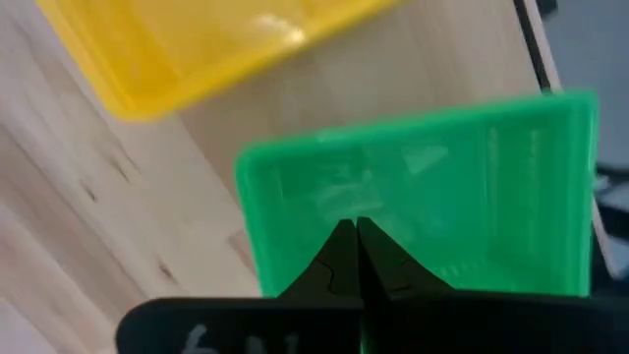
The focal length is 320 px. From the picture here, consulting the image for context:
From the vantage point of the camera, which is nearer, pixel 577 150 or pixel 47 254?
pixel 577 150

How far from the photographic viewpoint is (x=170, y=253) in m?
0.239

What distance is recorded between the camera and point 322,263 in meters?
0.072

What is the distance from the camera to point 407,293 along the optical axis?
60mm

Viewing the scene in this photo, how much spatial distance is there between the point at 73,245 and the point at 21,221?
3.6 cm

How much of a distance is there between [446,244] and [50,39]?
291mm

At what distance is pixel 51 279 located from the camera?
231 mm

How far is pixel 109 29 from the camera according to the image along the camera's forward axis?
120mm

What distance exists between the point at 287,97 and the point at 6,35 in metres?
0.176

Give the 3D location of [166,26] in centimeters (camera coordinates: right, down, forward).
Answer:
(-9.8, -9.9, 20.4)

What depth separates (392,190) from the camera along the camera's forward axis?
217mm

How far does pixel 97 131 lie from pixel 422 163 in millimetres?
220

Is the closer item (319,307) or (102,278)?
(319,307)

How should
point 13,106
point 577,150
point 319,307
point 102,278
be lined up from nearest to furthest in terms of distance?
point 319,307 → point 577,150 → point 13,106 → point 102,278

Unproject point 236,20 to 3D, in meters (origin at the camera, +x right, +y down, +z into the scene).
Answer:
(-0.054, -0.104, 0.207)

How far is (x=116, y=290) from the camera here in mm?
239

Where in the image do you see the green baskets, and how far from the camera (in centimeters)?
(423,197), 21.6 centimeters

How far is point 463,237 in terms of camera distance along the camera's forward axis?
21.9cm
